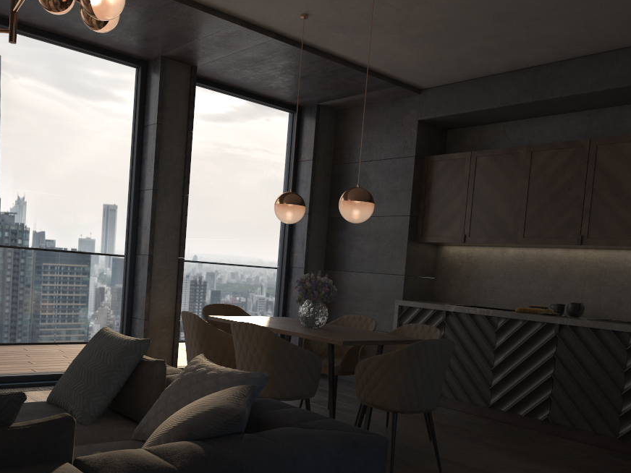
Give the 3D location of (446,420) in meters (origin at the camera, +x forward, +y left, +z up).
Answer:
(5.30, -1.11, -1.56)

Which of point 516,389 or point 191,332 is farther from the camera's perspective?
point 516,389

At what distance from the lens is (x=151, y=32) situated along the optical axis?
5390 millimetres

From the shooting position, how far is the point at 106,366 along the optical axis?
2.99m

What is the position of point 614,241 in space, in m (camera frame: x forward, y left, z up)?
(5.14, -2.36, -0.04)

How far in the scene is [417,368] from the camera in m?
3.60

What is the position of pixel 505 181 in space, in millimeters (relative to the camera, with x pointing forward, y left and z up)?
(5928, -1716, 490)

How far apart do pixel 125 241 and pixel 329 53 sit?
2.51m

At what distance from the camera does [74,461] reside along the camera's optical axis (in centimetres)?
176

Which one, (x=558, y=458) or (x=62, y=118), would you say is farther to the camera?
(x=62, y=118)

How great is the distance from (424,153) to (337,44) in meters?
1.65

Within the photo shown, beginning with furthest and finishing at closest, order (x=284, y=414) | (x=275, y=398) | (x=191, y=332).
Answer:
(x=191, y=332) → (x=275, y=398) → (x=284, y=414)

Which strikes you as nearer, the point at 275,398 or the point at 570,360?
the point at 275,398

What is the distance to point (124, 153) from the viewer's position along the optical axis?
19.8 ft

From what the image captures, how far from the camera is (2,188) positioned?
5.29 m

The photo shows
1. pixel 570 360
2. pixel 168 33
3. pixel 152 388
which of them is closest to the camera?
pixel 152 388

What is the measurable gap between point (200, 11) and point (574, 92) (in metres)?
3.02

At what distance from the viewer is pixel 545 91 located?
559cm

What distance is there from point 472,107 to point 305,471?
15.6 ft

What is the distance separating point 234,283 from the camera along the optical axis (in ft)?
22.5

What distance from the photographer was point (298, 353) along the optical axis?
146 inches

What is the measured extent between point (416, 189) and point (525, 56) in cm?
163

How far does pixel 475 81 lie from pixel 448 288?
2.04 metres
